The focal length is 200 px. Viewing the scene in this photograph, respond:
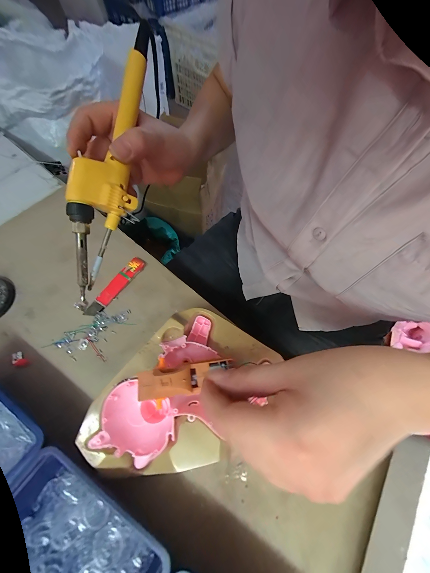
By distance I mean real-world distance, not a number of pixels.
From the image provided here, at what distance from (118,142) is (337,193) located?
17.8 cm

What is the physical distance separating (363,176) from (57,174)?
2.372 ft

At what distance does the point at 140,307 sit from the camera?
289mm

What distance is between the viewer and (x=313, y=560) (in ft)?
0.64

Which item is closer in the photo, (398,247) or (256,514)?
(398,247)

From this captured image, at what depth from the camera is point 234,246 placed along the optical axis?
1.401 ft

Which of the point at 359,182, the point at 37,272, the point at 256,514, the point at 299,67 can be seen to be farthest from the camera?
the point at 37,272

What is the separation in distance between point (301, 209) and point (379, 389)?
14.5 cm

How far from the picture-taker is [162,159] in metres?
0.20

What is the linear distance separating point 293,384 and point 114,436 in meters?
0.19

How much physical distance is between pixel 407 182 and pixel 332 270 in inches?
3.21

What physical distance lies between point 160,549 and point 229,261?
14.93 inches

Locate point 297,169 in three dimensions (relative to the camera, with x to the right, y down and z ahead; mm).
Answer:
(75, -107, 184)

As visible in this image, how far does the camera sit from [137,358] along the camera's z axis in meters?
0.22

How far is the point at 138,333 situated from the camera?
0.904 feet

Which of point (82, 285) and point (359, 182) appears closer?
point (359, 182)

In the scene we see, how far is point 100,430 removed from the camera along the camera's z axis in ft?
0.63

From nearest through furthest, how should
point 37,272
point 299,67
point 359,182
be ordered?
point 359,182
point 299,67
point 37,272

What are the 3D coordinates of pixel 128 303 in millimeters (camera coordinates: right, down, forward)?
(-124, 25, 290)

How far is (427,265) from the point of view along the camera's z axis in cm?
14.3

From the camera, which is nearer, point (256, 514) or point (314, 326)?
point (256, 514)

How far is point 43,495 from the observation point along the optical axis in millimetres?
191

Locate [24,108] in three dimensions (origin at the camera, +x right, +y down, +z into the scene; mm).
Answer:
(-435, -408, 461)
